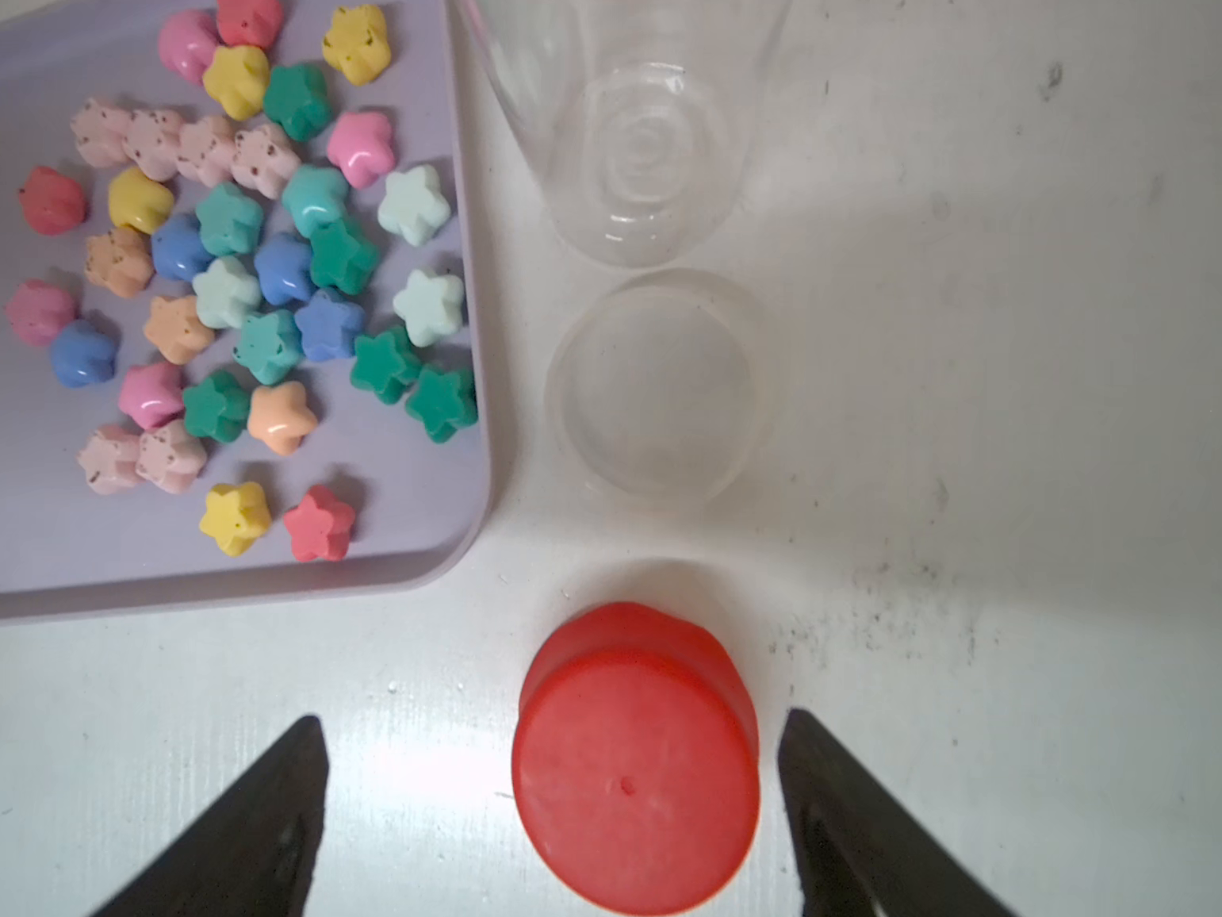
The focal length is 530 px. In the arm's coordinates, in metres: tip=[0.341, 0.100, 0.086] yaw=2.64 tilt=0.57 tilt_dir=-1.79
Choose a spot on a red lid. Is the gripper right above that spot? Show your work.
Red lid: pixel (634, 757)
Going straight down, the gripper lands at: (576, 660)
Gap right in the picture ≈ 0.016 m
Gap up in the picture ≈ -0.023 m
Picture right, in the arm's axes = (cos(yaw), sin(yaw)) = (cos(2.64), sin(2.64)) = (-0.877, 0.481)
Picture up, in the arm's axes = (-sin(yaw), cos(yaw)) = (-0.481, -0.877)
Move = gap right × picture right + gap up × picture up = 0.016 × (-0.877, 0.481) + (-0.023) × (-0.481, -0.877) = (-0.003, 0.028) m
Target = tip + move = (0.341, 0.100) + (-0.003, 0.028) = (0.338, 0.128) m
Length of the move = √((-0.003)² + 0.028²) = 0.028 m
Lined up (within 0.02 m)? 0.028 ≥ 0.02, so no
